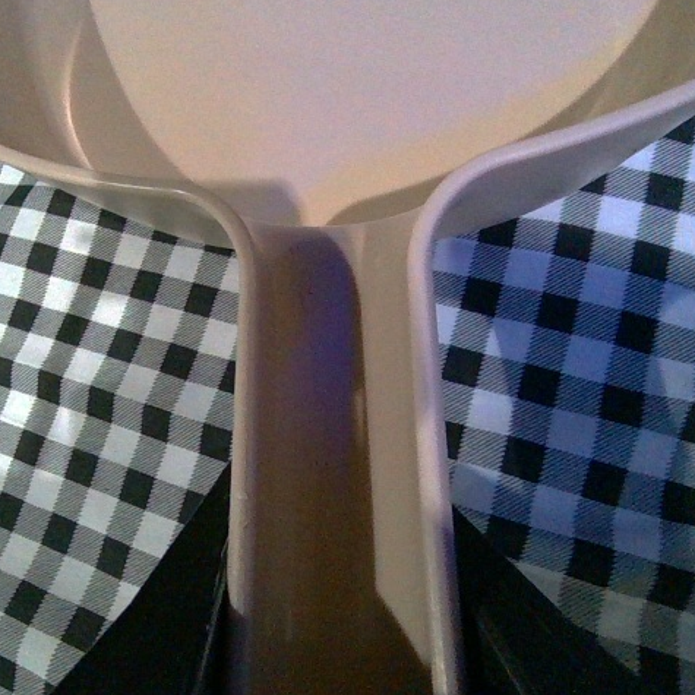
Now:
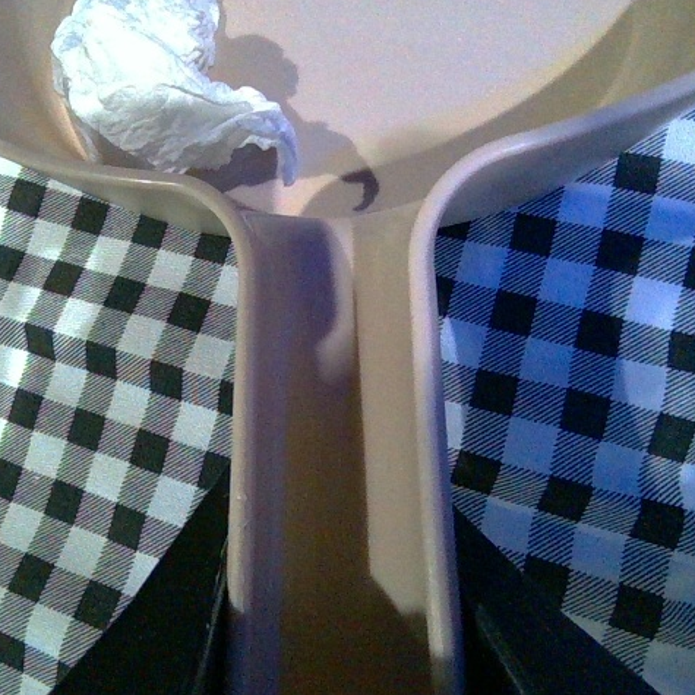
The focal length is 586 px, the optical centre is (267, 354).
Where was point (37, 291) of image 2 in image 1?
[51, 341]
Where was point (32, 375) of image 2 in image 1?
[37, 417]
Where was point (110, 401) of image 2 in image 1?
[105, 442]
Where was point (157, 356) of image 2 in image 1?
[151, 401]
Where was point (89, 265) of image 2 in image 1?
[96, 317]
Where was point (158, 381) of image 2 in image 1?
[149, 424]
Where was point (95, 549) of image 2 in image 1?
[84, 577]
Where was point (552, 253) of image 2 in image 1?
[502, 315]
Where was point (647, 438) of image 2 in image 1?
[589, 485]
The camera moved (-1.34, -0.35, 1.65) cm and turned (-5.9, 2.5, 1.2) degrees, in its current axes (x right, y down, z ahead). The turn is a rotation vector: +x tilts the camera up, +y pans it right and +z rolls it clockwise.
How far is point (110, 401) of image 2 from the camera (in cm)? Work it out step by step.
In image 1: (105, 442)
Lens distortion: small
Corrected for the turn = (105, 442) rotated by (5.9, -2.5, -1.2) degrees = (80, 385)
Shift in x = 80 - 110 = -30 px
Pixels from centre = 80 - 267 = -187 px
Depth = (focal length * move right - pixels from centre * move ahead) / shift = (586 * (-1.34) - (-187) * 1.65) / (-30) = (-785.24 - (-308.55)) / (-30) = -476.69 / (-30) = 15.9 cm
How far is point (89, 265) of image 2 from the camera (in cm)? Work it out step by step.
In image 1: (96, 317)
Lens distortion: small
Corrected for the turn = (96, 317) rotated by (5.9, -2.5, -1.2) degrees = (64, 259)
Shift in x = 64 - 89 = -25 px
Pixels from centre = 64 - 267 = -203 px
Depth = (focal length * move right - pixels from centre * move ahead) / shift = (586 * (-1.34) - (-203) * 1.65) / (-25) = (-785.24 - (-334.95)) / (-25) = -450.29 / (-25) = 18.0 cm
